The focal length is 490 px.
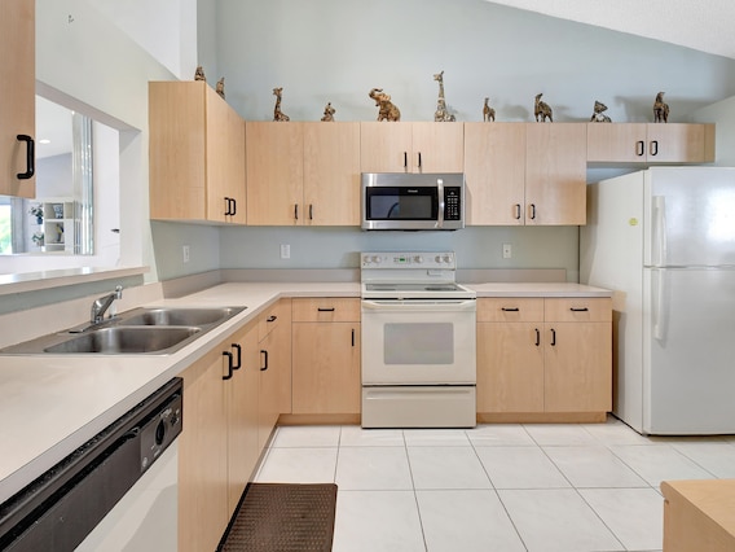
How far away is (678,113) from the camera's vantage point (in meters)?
3.81

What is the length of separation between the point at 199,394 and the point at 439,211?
2.19 m

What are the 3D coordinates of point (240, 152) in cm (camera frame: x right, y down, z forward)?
(-85, -83, 331)

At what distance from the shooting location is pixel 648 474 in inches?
100

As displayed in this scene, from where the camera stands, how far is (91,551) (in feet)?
2.86

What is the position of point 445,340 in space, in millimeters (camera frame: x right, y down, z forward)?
(504, 411, 3163)

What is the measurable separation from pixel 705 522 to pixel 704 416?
2.65m

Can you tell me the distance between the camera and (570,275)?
383cm

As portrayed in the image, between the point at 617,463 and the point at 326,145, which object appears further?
the point at 326,145

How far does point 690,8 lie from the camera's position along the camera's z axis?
3.25 metres

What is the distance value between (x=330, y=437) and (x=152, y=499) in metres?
2.02

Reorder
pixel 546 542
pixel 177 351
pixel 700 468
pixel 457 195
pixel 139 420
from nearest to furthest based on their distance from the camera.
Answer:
1. pixel 139 420
2. pixel 177 351
3. pixel 546 542
4. pixel 700 468
5. pixel 457 195

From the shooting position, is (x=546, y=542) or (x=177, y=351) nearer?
(x=177, y=351)

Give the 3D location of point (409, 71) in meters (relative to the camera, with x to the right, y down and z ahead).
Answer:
(0.32, -1.57, 3.78)

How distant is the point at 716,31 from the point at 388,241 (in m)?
2.75

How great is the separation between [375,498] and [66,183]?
317cm

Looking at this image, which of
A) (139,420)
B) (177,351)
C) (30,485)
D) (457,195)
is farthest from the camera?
(457,195)

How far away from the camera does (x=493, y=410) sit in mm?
3242

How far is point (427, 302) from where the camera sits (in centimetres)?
315

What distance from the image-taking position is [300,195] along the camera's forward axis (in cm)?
346

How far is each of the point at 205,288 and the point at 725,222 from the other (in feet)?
10.8

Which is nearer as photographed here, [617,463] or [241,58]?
[617,463]

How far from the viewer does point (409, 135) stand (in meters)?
3.44
